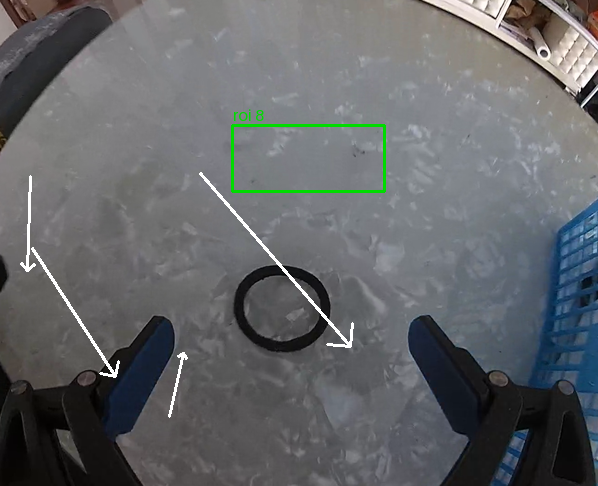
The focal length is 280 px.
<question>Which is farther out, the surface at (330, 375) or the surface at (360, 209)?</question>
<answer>The surface at (360, 209)</answer>
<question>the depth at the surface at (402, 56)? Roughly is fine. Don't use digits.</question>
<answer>Eighteen centimetres</answer>
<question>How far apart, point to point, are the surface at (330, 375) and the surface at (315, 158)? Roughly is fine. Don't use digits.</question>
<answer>Eleven centimetres</answer>
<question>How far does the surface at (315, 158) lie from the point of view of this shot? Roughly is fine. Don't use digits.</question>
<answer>Fifteen centimetres</answer>
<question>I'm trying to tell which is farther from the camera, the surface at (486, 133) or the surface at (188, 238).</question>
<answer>The surface at (486, 133)</answer>
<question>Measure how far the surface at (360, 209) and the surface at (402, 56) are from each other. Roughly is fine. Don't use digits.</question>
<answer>Fifteen centimetres</answer>
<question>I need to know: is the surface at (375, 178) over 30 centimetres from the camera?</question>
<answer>No</answer>
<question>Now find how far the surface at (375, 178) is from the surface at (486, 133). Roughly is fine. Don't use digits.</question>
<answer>Ten centimetres</answer>
